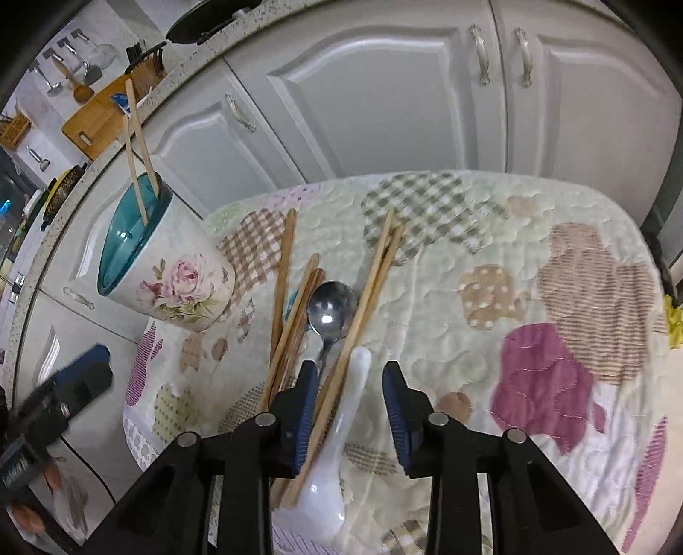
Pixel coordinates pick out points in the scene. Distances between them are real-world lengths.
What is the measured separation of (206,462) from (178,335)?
25.3cm

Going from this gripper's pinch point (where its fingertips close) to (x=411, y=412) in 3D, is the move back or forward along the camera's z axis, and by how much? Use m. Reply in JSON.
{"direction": "back", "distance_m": 0.047}

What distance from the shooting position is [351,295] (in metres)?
0.186

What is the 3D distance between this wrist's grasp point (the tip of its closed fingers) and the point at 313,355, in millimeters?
64

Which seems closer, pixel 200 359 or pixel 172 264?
pixel 172 264

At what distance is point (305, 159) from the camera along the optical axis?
1.661 feet

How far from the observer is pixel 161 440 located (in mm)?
205

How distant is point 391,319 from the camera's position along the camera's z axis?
0.588ft

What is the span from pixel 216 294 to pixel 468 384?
0.746 feet

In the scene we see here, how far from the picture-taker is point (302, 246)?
243mm

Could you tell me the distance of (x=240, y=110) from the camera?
1.273ft

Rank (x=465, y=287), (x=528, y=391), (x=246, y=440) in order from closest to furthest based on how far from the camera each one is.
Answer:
(x=246, y=440), (x=528, y=391), (x=465, y=287)

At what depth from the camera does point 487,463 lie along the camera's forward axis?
6.2cm

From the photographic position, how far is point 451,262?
7.08 inches

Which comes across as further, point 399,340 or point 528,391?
point 399,340

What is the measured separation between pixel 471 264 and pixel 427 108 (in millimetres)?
346

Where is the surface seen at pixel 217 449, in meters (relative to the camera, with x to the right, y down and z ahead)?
(-0.039, 0.046, 0.066)

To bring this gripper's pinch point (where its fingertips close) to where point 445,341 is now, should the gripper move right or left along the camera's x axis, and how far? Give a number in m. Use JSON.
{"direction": "right", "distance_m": 0.064}

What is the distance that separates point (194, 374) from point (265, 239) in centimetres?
15.9

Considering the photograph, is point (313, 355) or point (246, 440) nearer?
point (246, 440)

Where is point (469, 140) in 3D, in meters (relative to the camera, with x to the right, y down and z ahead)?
(0.227, -0.294, 0.371)

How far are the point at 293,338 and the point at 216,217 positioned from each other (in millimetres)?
267

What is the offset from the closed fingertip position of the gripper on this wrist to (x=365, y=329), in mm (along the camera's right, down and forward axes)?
(14, -18, 54)

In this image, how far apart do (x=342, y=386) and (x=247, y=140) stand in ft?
1.802

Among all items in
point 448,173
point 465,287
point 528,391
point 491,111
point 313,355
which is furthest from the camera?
point 491,111

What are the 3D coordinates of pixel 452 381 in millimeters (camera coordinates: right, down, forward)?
(66, 48, 146)

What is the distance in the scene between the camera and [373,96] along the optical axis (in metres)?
0.339
